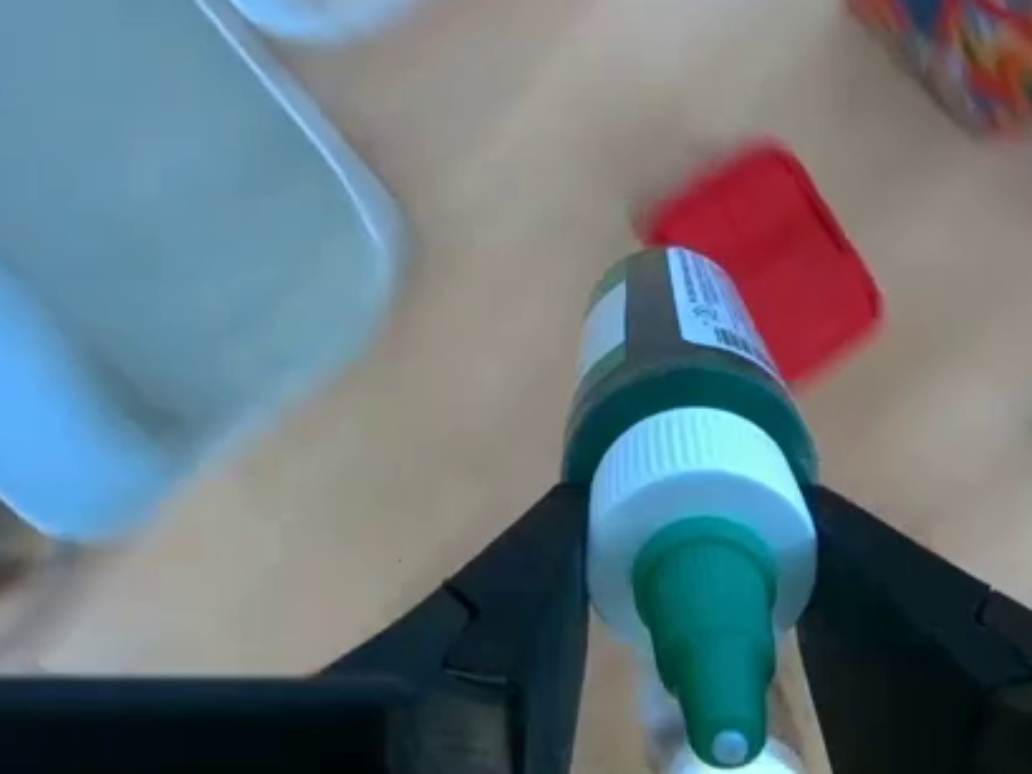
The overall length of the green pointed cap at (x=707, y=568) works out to 2.4 cm.
